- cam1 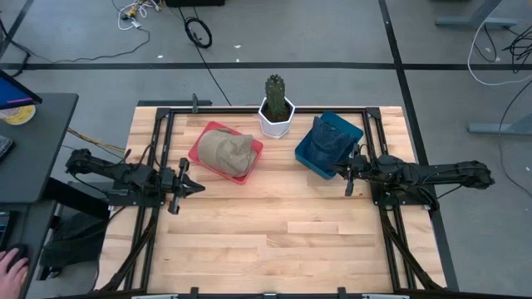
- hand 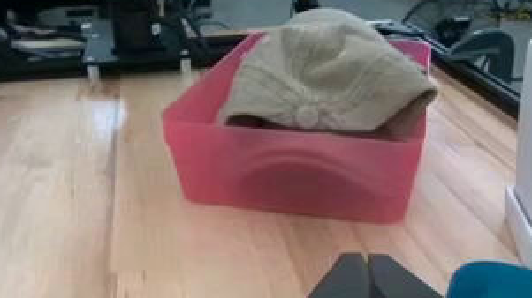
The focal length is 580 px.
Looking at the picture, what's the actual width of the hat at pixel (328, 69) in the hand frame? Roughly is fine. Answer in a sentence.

The physical width of the hat at pixel (328, 69) in the hand frame comes out to 14 cm.

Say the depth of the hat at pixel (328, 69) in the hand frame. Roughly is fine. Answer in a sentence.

The hat at pixel (328, 69) in the hand frame has a depth from the camera of 42 cm.

